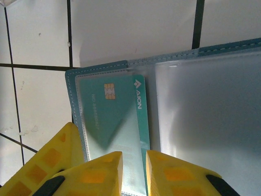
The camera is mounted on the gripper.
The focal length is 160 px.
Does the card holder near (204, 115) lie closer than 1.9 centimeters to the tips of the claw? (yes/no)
No
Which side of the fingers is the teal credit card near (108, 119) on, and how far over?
Left by 2 centimeters
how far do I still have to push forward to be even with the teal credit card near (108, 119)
3 centimeters
